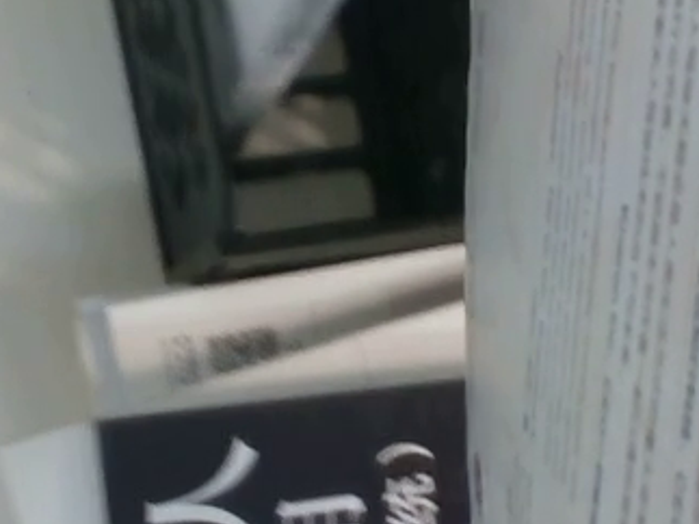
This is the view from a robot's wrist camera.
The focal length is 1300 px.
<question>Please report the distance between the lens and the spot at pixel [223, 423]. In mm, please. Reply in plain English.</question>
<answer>In camera coordinates, the spot at pixel [223, 423] has a depth of 343 mm.</answer>
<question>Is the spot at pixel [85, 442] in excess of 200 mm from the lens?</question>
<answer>yes</answer>
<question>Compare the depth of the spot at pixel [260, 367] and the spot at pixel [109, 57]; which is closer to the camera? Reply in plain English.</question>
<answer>Of the spot at pixel [109, 57] and the spot at pixel [260, 367], the one nearer the lens is the spot at pixel [260, 367].</answer>
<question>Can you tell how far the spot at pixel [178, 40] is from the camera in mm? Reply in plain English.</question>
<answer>Looking through the camera, the spot at pixel [178, 40] is about 359 mm away.</answer>
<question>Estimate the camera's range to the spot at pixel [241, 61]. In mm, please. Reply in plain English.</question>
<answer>The z-distance from the camera to the spot at pixel [241, 61] is 342 mm.</answer>
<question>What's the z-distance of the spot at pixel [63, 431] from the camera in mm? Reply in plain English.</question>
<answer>The camera is separated from the spot at pixel [63, 431] by 345 mm.</answer>
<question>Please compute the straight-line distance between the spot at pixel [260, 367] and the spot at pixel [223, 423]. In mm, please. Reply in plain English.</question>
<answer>The estimated distance from the spot at pixel [223, 423] to the spot at pixel [260, 367] is 31 mm.</answer>
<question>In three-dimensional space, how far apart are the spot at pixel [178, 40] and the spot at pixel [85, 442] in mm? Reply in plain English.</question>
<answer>Taking depth into account, the spot at pixel [178, 40] and the spot at pixel [85, 442] are 111 mm apart.</answer>
